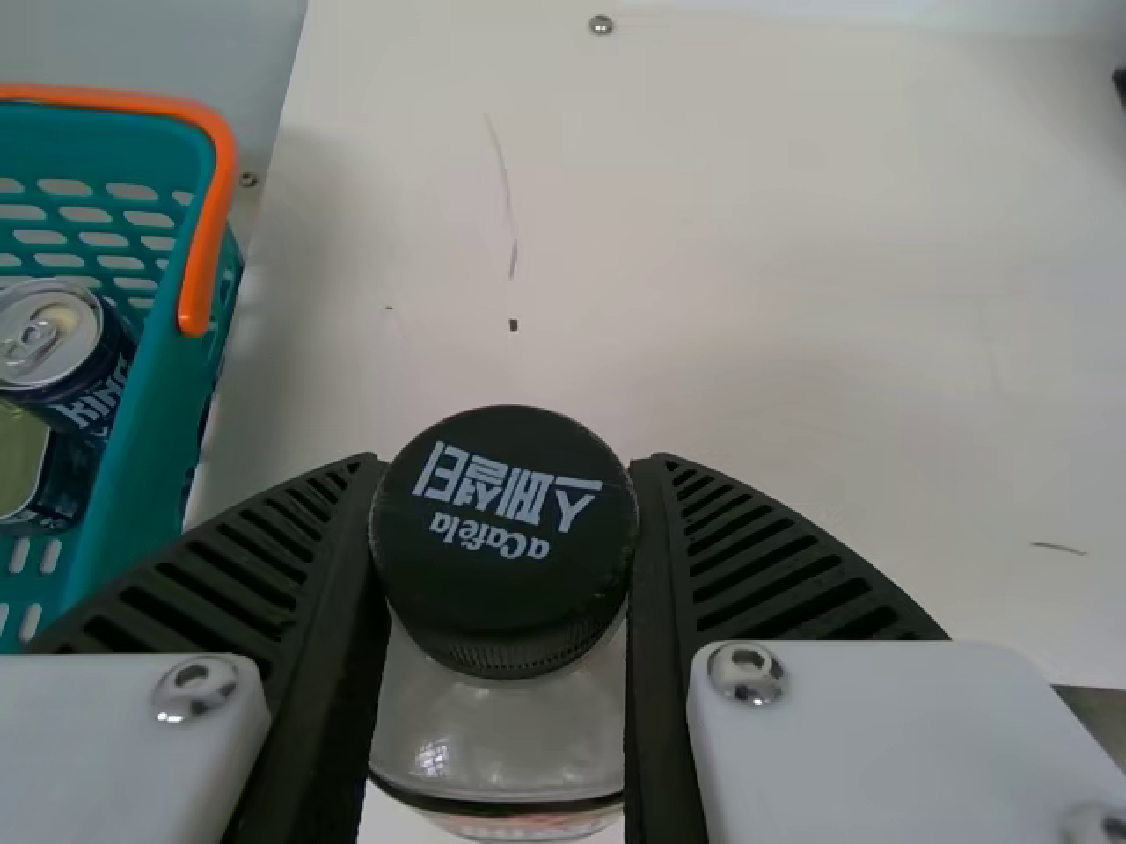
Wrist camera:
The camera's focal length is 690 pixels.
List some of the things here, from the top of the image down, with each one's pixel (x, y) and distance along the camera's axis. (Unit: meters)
teal plastic basket: [108, 203]; 0.350 m
dark blue can: [67, 356]; 0.287 m
dark blue can: [46, 475]; 0.373 m

